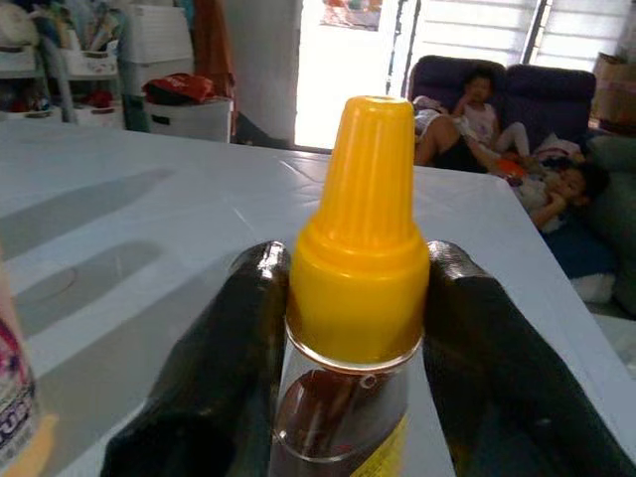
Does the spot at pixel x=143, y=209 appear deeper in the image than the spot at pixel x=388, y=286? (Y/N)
Y

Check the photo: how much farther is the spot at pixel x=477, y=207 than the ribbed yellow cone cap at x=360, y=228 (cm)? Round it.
43 cm, approximately.

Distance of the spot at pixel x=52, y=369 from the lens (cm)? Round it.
21 cm or so.

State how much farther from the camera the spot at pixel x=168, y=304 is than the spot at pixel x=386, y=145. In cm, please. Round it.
20 cm more distance.

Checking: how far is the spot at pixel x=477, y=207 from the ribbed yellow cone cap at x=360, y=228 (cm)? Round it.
47 cm or so.

